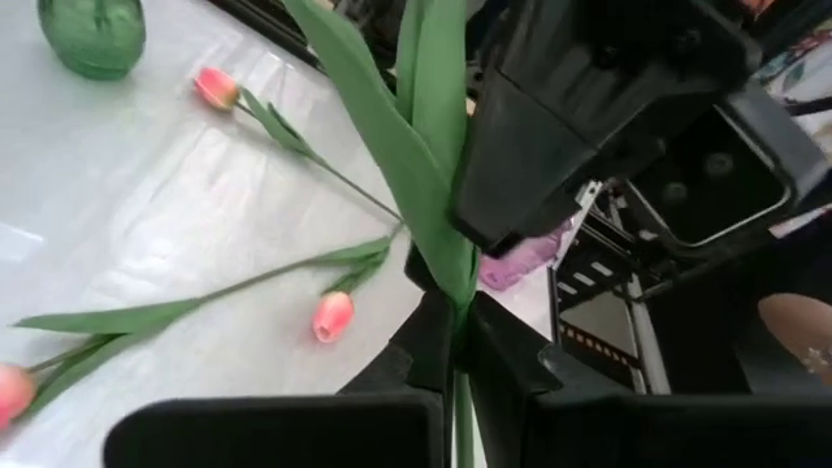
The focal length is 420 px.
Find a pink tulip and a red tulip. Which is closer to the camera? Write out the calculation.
Pink tulip: at (336, 310), depth ≈ 36.6 cm
Red tulip: at (21, 395), depth ≈ 23.2 cm
Depths: 23.2 < 36.6
Closer: red tulip
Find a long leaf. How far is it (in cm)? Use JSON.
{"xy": [417, 176], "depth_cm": 10.0}
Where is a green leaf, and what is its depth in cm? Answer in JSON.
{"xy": [134, 319], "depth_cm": 29.1}
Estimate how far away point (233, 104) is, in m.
0.444
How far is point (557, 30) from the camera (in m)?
0.103
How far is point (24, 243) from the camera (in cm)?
29.3
